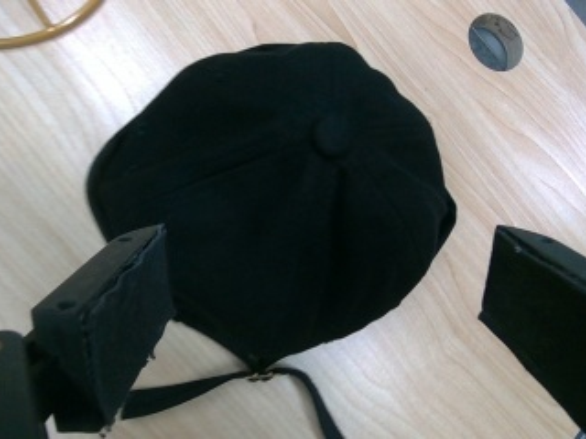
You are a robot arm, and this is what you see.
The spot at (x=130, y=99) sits 25.5cm from the camera.
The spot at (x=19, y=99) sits 24.1cm from the camera.
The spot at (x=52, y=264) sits 23.3cm from the camera.
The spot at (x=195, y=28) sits 27.1cm from the camera.
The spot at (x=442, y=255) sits 29.1cm from the camera.
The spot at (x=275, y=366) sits 25.2cm from the camera.
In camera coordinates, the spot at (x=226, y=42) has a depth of 27.5cm.
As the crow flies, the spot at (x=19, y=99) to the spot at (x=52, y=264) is 10.3cm.
